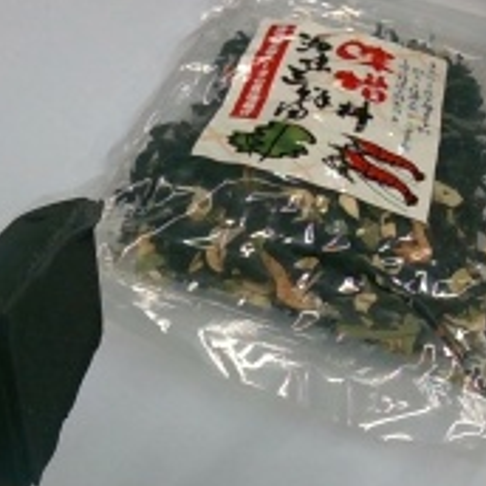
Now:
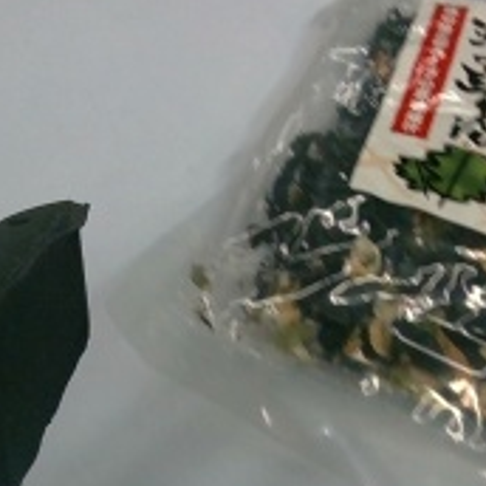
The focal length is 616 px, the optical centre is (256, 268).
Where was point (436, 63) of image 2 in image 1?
[268, 66]
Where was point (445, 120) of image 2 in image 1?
[272, 104]
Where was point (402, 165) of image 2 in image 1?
[234, 137]
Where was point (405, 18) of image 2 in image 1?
[247, 37]
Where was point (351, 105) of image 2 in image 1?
[201, 101]
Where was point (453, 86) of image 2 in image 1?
[280, 80]
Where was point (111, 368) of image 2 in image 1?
hidden
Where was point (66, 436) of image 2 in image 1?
out of view
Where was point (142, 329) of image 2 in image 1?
hidden
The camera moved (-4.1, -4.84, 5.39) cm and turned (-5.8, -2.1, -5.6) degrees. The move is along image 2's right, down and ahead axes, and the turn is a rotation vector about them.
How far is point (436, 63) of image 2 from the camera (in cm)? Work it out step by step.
In image 1: (268, 66)
Lens distortion: small
Corrected for the turn = (268, 66) rotated by (5.8, 2.1, 5.6) degrees = (315, -3)
Disparity in x = 315 − 436 = -121 px
Pixels from centre = 315 − 256 = 59 px
Depth = (focal length × move right − pixels from centre × move ahead) ÷ disparity = (616 × (-4.1) − 59 × 5.39) ÷ (-121) = (-2525.6 − 318.01) ÷ (-121) = -2843.61 ÷ (-121) = 23.5 cm
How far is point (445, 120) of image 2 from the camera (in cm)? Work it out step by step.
In image 1: (272, 104)
Lens distortion: small
Corrected for the turn = (272, 104) rotated by (5.8, 2.1, 5.6) degrees = (315, 38)
Disparity in x = 315 − 445 = -130 px
Pixels from centre = 315 − 256 = 59 px
Depth = (focal length × move right − pixels from centre × move ahead) ÷ disparity = (616 × (-4.1) − 59 × 5.39) ÷ (-130) = (-2525.6 − 318.01) ÷ (-130) = -2843.61 ÷ (-130) = 21.9 cm
